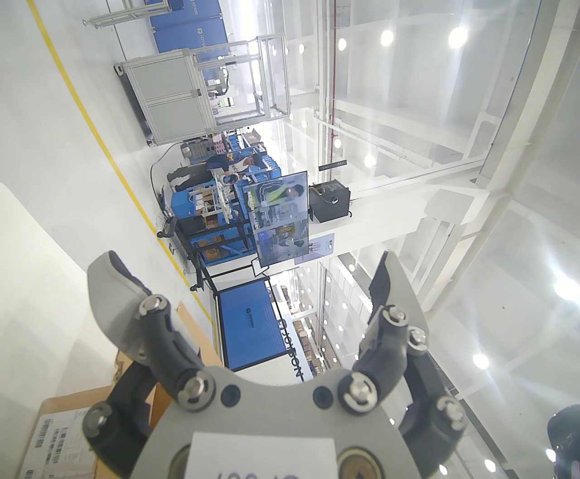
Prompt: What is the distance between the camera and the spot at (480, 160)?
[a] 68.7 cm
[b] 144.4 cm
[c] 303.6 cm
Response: c

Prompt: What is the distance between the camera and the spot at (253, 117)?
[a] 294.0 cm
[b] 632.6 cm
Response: a

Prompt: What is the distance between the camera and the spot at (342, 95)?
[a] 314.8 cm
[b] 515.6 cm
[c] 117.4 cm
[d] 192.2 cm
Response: b

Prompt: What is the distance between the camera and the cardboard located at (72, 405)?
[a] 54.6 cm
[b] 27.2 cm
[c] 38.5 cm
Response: b

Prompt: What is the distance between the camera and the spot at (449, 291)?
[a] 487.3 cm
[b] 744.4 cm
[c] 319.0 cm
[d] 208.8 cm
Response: a

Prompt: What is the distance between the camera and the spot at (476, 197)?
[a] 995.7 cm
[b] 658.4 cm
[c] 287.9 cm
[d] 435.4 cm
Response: c

